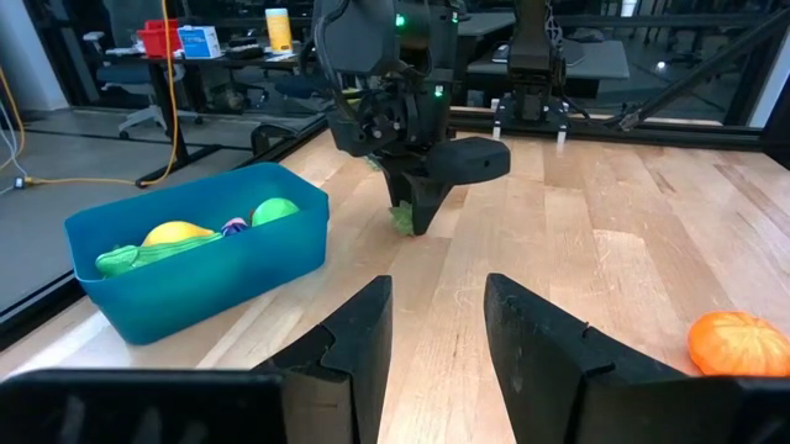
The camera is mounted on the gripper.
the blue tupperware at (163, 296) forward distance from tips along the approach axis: 15 centimeters
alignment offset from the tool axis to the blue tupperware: 18 centimeters to the left, 9 centimeters down
